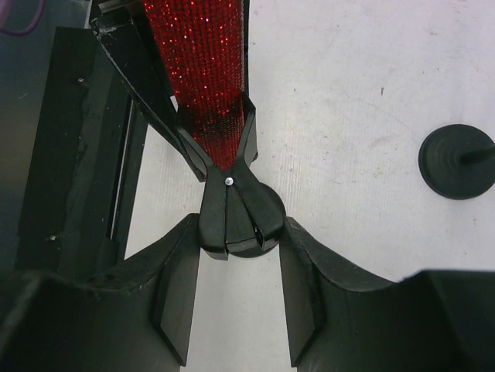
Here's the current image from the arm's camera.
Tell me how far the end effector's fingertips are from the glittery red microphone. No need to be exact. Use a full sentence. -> The gap between the jaw tips and the glittery red microphone is about 9 centimeters.
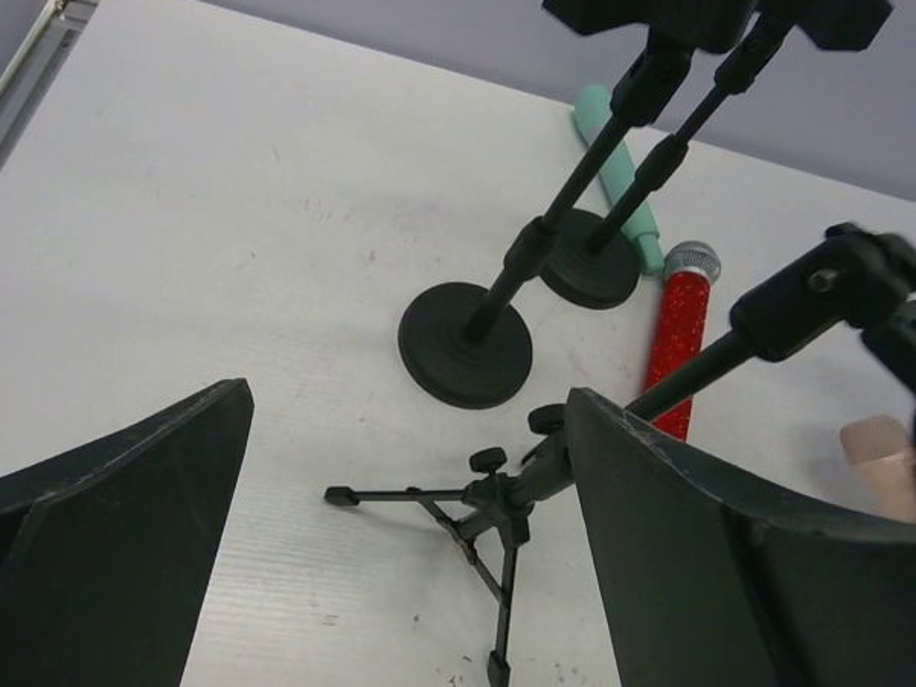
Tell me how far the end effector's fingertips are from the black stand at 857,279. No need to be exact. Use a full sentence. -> The gap between the jaw tips and the black stand at 857,279 is about 11 centimeters.
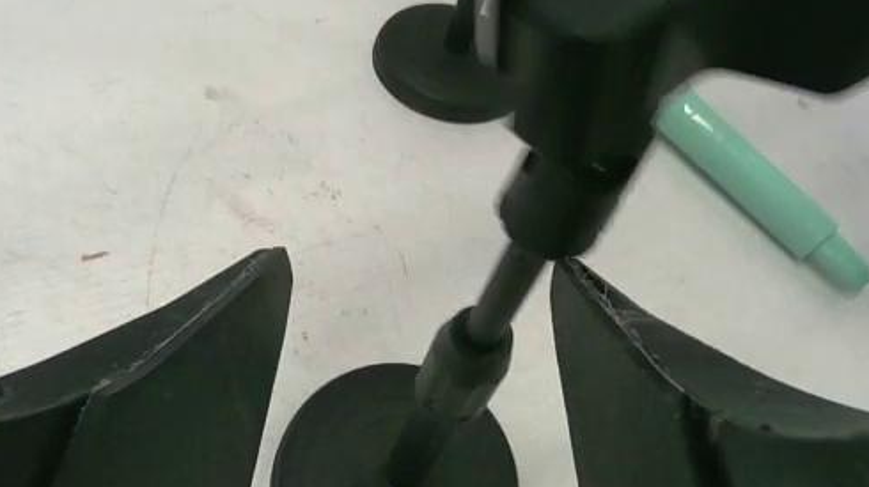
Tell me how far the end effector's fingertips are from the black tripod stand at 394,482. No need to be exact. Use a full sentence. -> The gap between the jaw tips and the black tripod stand at 394,482 is about 18 centimeters.
